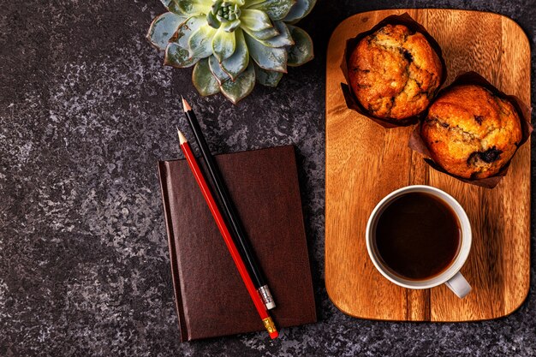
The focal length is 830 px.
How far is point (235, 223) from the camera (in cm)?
67.7
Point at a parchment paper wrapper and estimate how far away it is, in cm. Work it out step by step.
Position in the image: (486, 85)
Opposite edges: (429, 164), (519, 98)
Span in pixels = √((519 - 429)² + (164 - 98)²) = 112 px
Physical span ≈ 8.7 cm
Depth = focal length × physical span / span in pixels = 830 × 8.7 / 112 = 64.5 cm
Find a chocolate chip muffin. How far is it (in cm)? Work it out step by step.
Position in the image: (471, 131)
Opposite edges: (424, 121), (519, 142)
Span in pixels = √((519 - 424)² + (142 - 121)²) = 97 px
Physical span ≈ 7.4 cm
Depth = focal length × physical span / span in pixels = 830 × 7.4 / 97 = 63.3 cm
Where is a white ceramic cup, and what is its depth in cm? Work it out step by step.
Position in the image: (456, 263)
Opposite edges: (379, 201), (470, 288)
Span in pixels = √((470 - 379)² + (288 - 201)²) = 126 px
Physical span ≈ 9.7 cm
Depth = focal length × physical span / span in pixels = 830 × 9.7 / 126 = 63.9 cm
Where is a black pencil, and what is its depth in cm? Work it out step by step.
Position in the image: (229, 210)
Opposite edges: (181, 97), (271, 307)
Span in pixels = √((271 - 181)² + (307 - 97)²) = 228 px
Physical span ≈ 18.7 cm
Depth = focal length × physical span / span in pixels = 830 × 18.7 / 228 = 68.1 cm
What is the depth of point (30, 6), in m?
0.708
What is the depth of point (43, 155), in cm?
70.9
